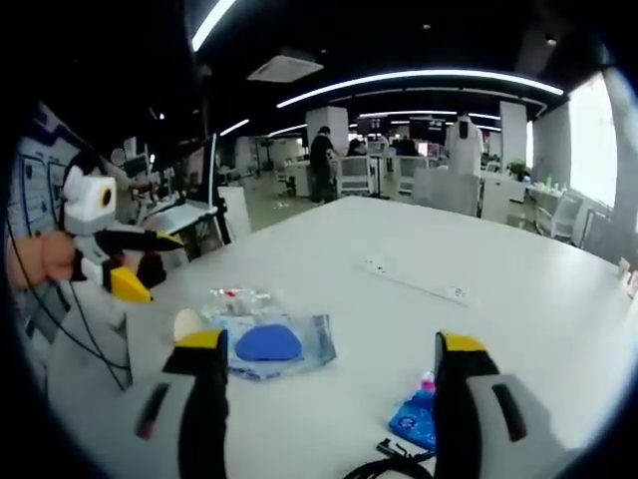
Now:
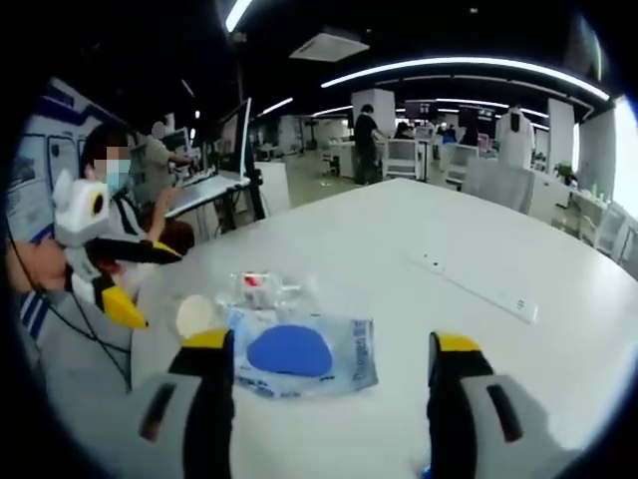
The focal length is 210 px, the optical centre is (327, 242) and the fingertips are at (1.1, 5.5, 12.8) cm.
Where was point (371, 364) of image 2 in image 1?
[330, 345]
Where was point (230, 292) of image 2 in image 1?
[213, 305]
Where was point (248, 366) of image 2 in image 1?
[237, 359]
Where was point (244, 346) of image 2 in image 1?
[232, 344]
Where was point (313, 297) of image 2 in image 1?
[281, 304]
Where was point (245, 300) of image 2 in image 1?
[227, 310]
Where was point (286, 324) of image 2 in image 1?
[263, 324]
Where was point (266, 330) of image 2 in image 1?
[248, 331]
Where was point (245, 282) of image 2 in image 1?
[226, 294]
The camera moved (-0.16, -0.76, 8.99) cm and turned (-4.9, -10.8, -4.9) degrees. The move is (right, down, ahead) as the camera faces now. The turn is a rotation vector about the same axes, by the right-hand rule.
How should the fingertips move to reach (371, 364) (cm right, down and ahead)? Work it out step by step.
Same point in image 1: (330, 345)
Lens distortion: too large to triangulate
Estimated depth ~ 19.7 cm
Right of the camera ~ 4.8 cm
Down from the camera ~ 13.4 cm
From the fingertips = (right, down, depth) - fingertips = (4.8, 13.4, 19.7) - (1.1, 5.5, 12.8) = (3.7, 7.9, 6.9) cm
If I closed now, would that point be between the fingertips? no
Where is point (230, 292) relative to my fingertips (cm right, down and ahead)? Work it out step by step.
Same point in image 1: (213, 305)
Lens distortion: too large to triangulate
Estimated depth ~ 30.6 cm
Right of the camera ~ -15.7 cm
Down from the camera ~ 8.2 cm
From the fingertips = (right, down, depth) - fingertips = (-15.7, 8.2, 30.6) - (1.1, 5.5, 12.8) = (-16.8, 2.7, 17.8) cm
If I closed now, would that point be between the fingertips? no
